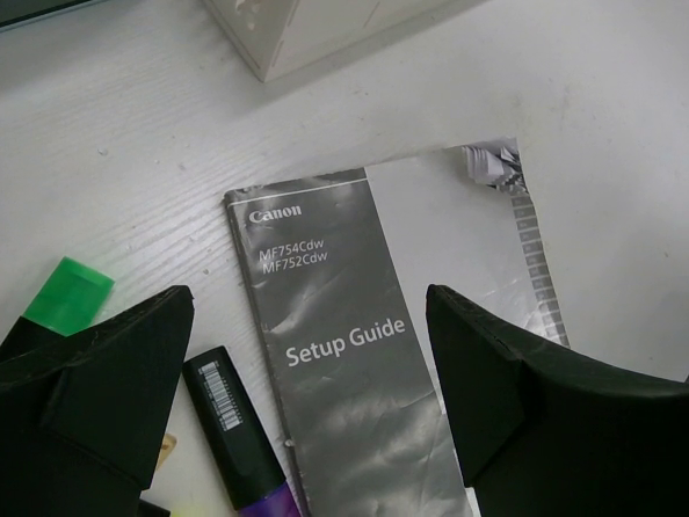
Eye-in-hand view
<question>tcp to the green highlighter at (63, 308) along the approach axis, how far</question>
<answer>Approximately 2.5 cm</answer>
<question>How far laterally do the gripper fingers have to travel to be aligned with the green highlighter at (63, 308)?</question>
<answer>Left by 11.2 cm</answer>
